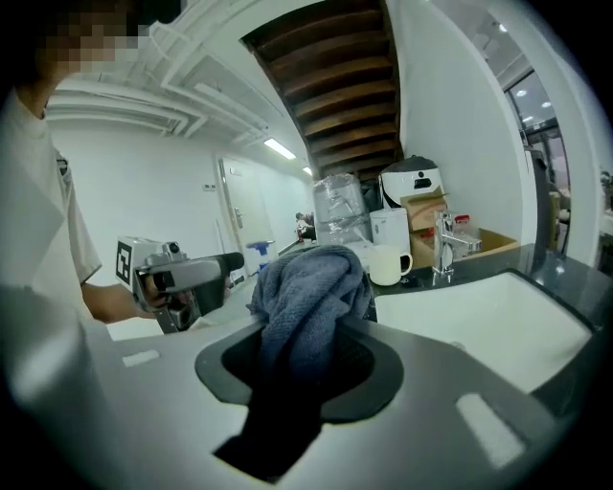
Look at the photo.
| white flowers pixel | can't see any white flowers |
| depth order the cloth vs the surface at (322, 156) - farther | the surface at (322, 156) |
